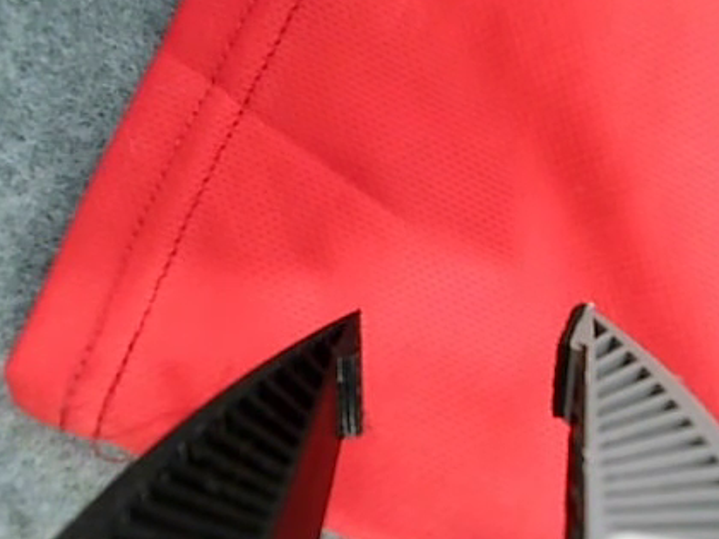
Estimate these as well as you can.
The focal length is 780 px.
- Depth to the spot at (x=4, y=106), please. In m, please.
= 0.146
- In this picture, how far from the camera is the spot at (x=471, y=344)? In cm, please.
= 16.3
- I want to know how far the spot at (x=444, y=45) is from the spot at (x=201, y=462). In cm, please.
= 9.6
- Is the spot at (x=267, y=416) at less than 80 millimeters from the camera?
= No
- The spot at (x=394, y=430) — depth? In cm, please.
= 16.3
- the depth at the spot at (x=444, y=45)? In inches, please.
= 6.0
